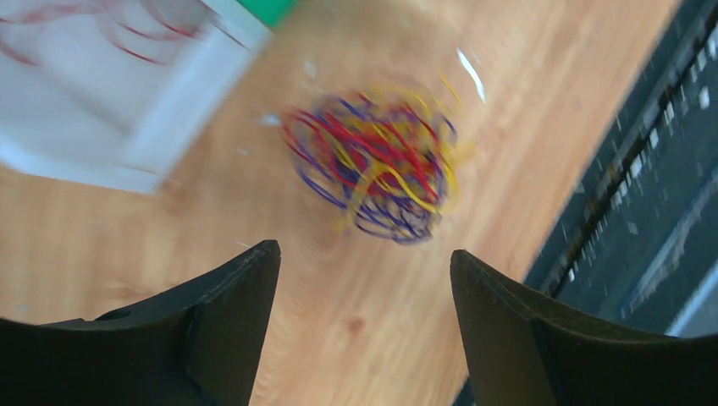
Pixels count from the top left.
Between the spot at pixel 76,184 and the spot at pixel 643,177, the more distant from the lens is the spot at pixel 643,177.
In this photo, of the spot at pixel 40,231 and the spot at pixel 280,380, the more distant one is the spot at pixel 280,380.
The spot at pixel 682,170 sits 28 cm from the camera.
